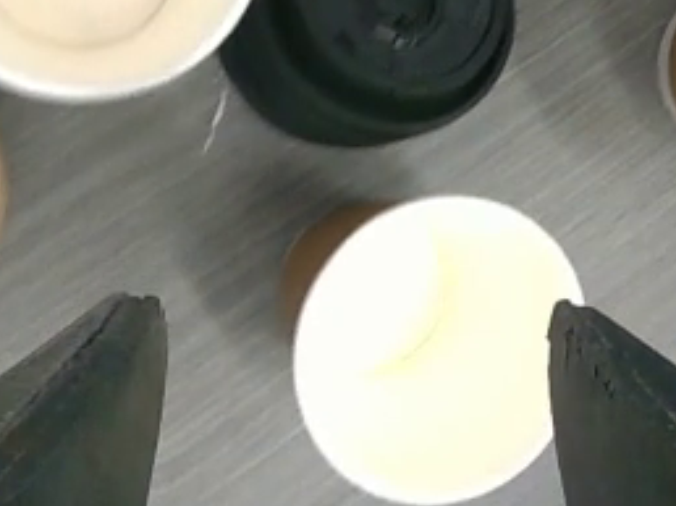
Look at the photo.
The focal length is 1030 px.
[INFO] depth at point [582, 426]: 12.8 cm
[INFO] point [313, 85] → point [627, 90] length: 14.7 cm
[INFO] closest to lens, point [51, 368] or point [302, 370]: point [51, 368]
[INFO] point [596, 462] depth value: 12.0 cm
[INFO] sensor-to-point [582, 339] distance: 12.8 cm
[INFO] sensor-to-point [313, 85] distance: 30.8 cm
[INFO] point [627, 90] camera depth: 39.2 cm
